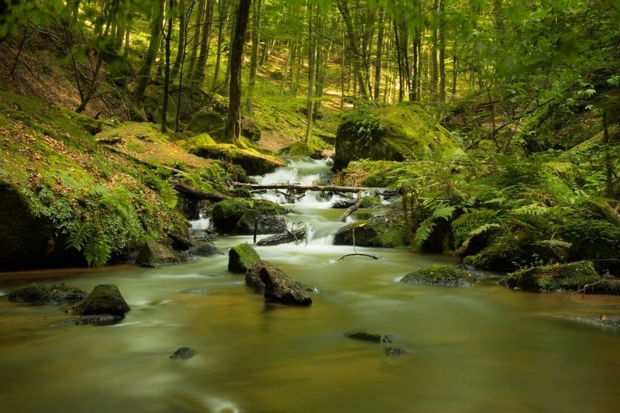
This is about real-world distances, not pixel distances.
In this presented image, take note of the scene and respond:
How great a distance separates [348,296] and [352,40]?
1609 cm

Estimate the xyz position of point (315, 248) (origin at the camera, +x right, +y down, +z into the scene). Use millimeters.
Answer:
(112, 862, 9375)

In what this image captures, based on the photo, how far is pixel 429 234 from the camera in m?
9.07

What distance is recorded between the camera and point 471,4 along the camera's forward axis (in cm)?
188

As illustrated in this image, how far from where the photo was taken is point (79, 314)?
4625 millimetres

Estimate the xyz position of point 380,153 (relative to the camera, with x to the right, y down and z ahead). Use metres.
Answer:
(2.44, -1.85, 15.97)

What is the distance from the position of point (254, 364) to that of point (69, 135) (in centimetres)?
708

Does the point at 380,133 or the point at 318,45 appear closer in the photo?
the point at 380,133

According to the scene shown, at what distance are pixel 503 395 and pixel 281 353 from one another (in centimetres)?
172

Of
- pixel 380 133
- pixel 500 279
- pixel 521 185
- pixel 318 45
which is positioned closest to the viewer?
pixel 500 279

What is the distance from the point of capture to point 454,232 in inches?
329

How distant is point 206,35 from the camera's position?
20.4 metres

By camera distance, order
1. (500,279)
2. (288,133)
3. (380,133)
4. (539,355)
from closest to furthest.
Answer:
(539,355) → (500,279) → (380,133) → (288,133)

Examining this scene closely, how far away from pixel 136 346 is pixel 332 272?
3.89m

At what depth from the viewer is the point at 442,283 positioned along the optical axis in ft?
20.7

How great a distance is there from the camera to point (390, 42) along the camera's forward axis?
35.8m

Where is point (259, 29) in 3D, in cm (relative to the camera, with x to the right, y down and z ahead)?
(-213, -749, 1948)

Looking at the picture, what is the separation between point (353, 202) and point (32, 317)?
8.99m

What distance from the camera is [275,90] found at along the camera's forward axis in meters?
29.0

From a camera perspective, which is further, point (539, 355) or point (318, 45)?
point (318, 45)

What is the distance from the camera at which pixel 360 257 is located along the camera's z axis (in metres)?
8.45

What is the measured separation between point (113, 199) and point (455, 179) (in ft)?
22.0

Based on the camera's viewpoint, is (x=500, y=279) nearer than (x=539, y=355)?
No
